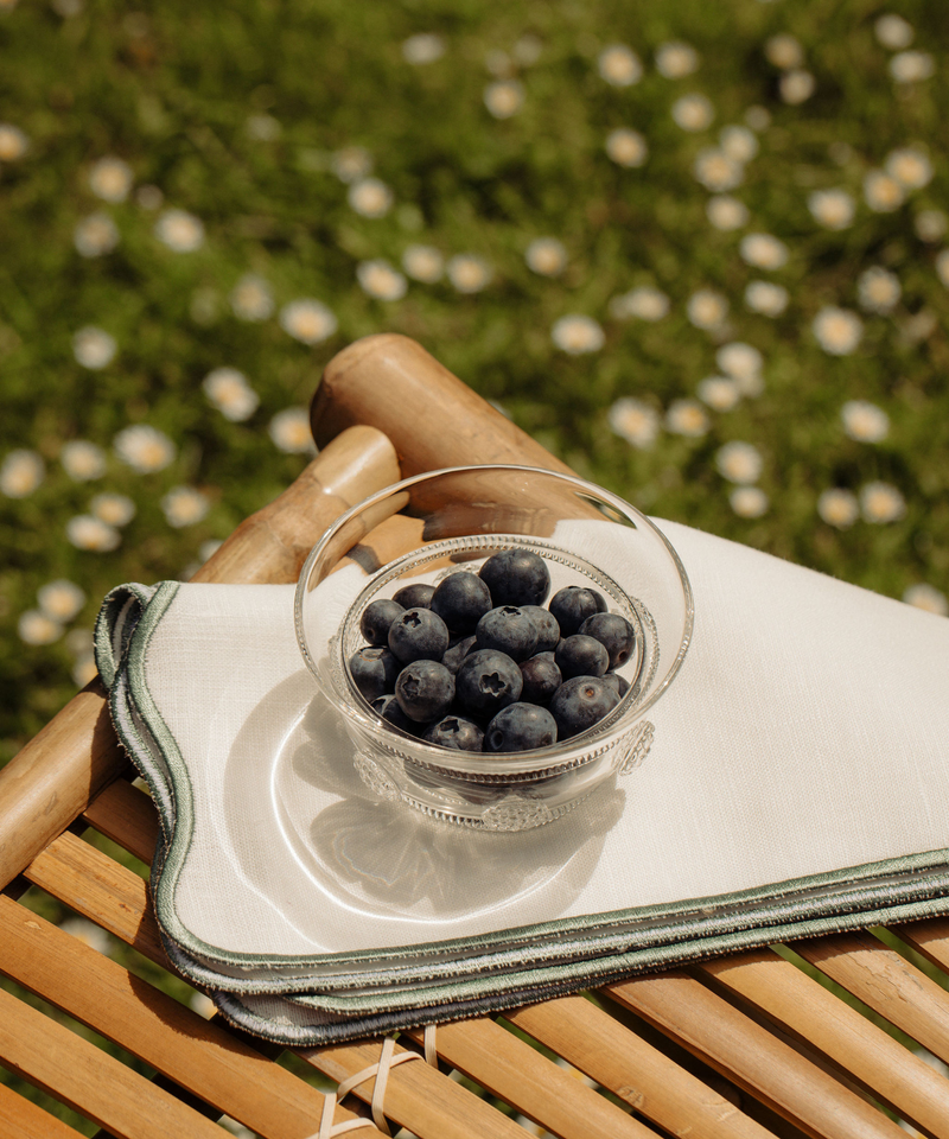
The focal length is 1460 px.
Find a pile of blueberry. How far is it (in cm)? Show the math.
Location: (494, 659)
Edge pixels: (349, 661), (631, 654)
Size in pixels = √((631 - 349)² + (661 - 654)²) = 282 px
True size ≈ 6.7 cm
Depth = focal length × true size / size in pixels = 1460 × 6.7 / 282 = 34.7 cm
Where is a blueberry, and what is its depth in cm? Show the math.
Location: (520, 729)
Edge pixels: (484, 736), (555, 723)
Size in pixels = √((555 - 484)² + (736 - 723)²) = 72 px
True size ≈ 1.6 cm
Depth = focal length × true size / size in pixels = 1460 × 1.6 / 72 = 32.4 cm
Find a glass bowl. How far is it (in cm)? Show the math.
Location: (465, 540)
Edge pixels: (294, 615), (686, 643)
Size in pixels = √((686 - 294)² + (643 - 615)²) = 393 px
True size ≈ 10.0 cm
Depth = focal length × true size / size in pixels = 1460 × 10.0 / 393 = 37.2 cm
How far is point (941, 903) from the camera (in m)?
0.353
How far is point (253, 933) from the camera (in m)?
0.340
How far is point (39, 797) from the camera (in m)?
0.369
